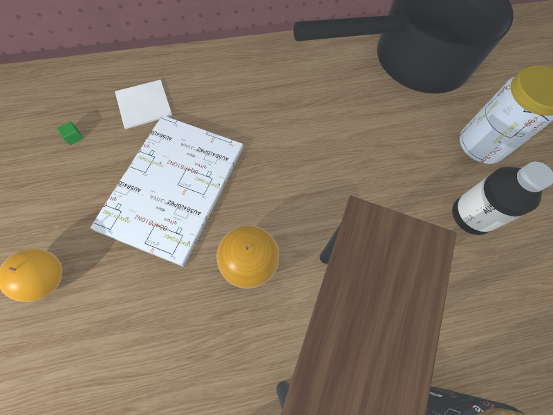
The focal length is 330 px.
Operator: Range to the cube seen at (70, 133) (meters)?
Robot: 0.46m
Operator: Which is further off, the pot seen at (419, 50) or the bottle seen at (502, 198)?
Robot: The pot
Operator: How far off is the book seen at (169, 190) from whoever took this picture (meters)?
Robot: 0.45m
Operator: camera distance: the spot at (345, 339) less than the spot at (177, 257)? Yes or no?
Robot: Yes
